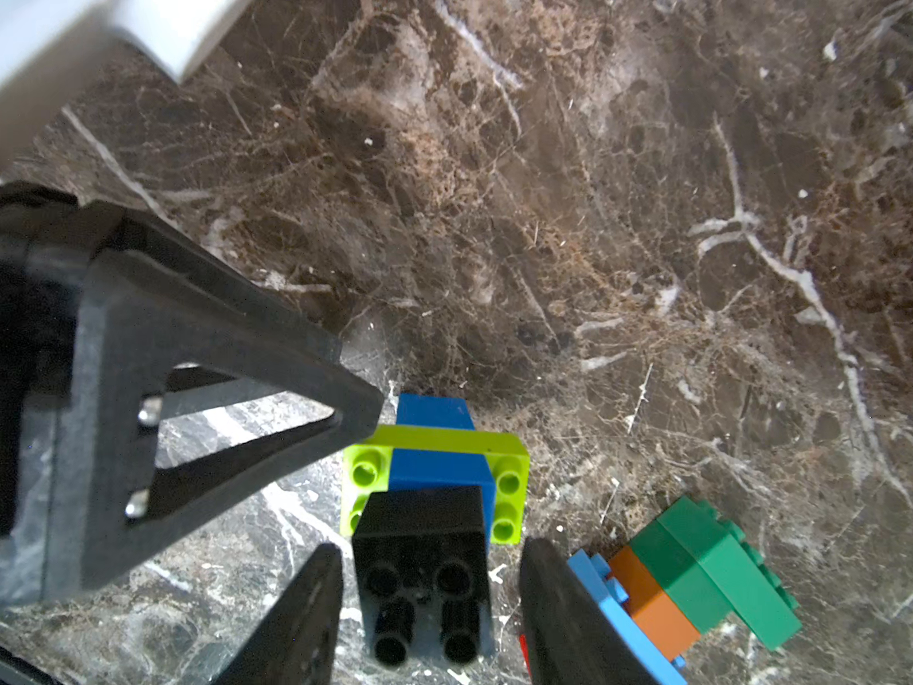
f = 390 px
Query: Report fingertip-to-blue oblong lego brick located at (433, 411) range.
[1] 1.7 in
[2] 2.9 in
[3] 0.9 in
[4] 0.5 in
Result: 2
